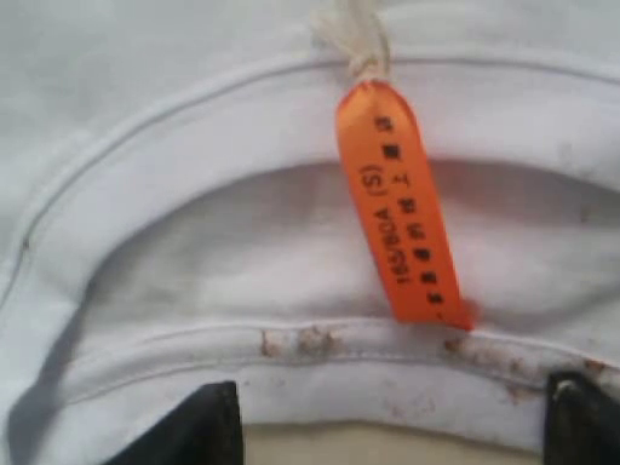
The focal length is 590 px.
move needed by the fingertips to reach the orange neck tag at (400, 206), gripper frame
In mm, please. right by 1, then up by 45, then back by 1
